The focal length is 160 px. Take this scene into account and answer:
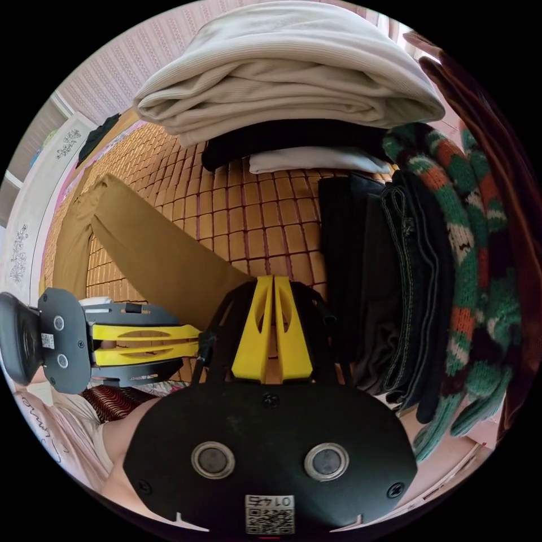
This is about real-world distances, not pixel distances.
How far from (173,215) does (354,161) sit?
12.29 inches

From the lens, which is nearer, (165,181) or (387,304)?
(387,304)

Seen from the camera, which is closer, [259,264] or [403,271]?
[403,271]

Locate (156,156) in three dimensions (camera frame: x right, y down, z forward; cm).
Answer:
(-30.3, -31.3, 27.4)

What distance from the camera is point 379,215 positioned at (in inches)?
5.70

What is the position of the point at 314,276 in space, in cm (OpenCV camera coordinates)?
(5.4, 0.1, 19.5)

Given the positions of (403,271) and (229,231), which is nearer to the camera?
(403,271)

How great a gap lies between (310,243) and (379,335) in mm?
136

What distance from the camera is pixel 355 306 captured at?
0.492 feet

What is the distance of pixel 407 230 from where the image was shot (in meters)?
0.108

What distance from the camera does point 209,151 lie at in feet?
0.614

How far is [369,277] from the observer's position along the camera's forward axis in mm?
144

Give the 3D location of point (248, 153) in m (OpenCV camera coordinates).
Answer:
(-0.034, -0.179, 0.190)

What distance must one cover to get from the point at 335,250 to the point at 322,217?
0.057 meters

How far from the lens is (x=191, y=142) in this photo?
0.499 feet

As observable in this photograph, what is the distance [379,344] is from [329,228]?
0.140 m

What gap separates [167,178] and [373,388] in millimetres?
476

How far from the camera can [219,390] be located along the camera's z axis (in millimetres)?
46

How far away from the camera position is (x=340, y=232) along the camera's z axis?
0.168 m

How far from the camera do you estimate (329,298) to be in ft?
0.580

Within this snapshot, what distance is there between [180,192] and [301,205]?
0.712 ft
